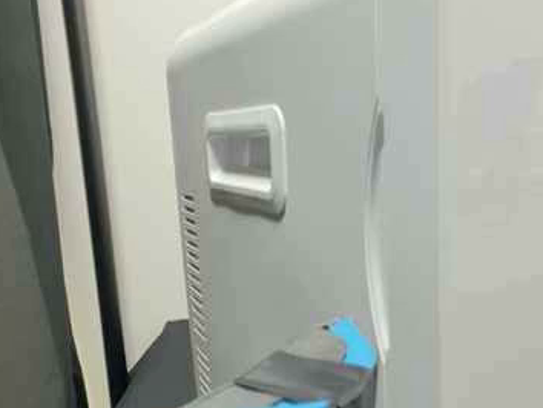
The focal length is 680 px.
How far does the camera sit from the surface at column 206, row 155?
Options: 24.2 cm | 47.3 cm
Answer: 47.3 cm
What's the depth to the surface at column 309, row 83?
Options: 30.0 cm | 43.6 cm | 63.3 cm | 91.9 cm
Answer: 30.0 cm
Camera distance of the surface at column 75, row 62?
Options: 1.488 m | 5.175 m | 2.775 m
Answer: 1.488 m
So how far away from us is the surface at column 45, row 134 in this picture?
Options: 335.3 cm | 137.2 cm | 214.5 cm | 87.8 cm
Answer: 137.2 cm
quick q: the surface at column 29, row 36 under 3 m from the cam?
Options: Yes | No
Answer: Yes
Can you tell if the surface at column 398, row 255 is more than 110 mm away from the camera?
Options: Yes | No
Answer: Yes
